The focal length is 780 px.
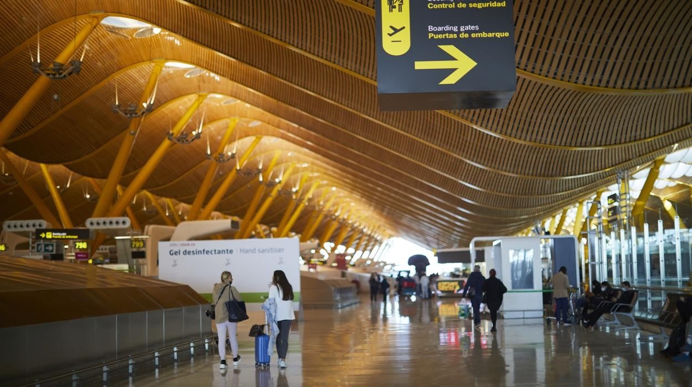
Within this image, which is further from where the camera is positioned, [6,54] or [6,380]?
[6,54]

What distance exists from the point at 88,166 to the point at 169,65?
40.7ft

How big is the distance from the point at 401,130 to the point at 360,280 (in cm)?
4070

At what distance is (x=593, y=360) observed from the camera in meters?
10.2

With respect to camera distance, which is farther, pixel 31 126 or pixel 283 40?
pixel 31 126

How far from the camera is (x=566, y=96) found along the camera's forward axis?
1934 cm

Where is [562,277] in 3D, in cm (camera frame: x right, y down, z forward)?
(465, 181, 1670)

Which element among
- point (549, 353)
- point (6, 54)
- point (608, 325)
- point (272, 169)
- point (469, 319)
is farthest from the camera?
point (272, 169)

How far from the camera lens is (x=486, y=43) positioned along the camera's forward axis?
8117 millimetres

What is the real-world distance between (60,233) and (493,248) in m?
18.0

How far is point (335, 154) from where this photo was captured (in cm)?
3950

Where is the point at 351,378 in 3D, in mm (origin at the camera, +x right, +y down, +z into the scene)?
(67, 2148, 9000)

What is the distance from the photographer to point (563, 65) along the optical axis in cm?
1648

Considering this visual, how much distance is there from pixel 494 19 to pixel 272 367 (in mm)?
5356

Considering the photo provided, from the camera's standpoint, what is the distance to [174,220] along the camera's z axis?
76625mm

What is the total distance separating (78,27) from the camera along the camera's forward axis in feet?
84.4

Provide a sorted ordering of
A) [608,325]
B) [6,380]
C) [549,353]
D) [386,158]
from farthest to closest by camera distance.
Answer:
[386,158] > [608,325] > [549,353] > [6,380]

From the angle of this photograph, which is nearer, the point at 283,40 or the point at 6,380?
the point at 6,380

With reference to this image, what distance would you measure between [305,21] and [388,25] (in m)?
11.3

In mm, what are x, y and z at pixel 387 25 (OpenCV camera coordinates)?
(438, -1783, 8234)

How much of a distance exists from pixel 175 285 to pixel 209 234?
14.4 meters

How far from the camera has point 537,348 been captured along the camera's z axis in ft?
39.0

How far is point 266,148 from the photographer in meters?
56.4
